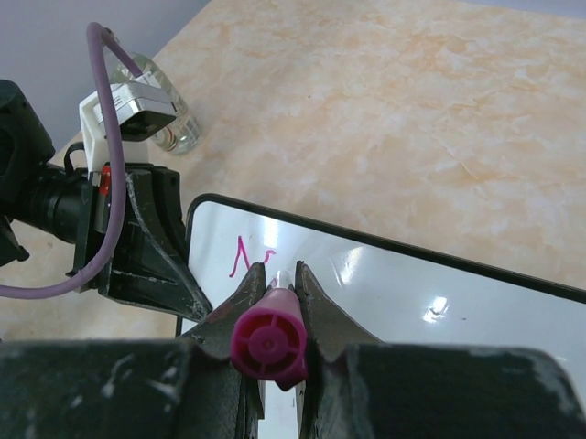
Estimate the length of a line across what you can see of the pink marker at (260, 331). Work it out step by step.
Physical size ≈ 1.5 cm
Edges: (233, 331), (307, 331)
Size in the image = 307 − 233 = 74 px
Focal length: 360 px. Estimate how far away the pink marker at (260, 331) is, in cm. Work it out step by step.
Distance from the camera = focal length × physical size / size in the image = 360 × 1.5 / 74 = 7.3 cm
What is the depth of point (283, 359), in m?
0.072
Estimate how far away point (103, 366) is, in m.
0.033
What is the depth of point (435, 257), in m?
0.190
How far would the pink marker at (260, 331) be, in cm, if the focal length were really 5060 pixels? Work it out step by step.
Distance from the camera = focal length × physical size / size in the image = 5060 × 1.5 / 74 = 102.6 cm
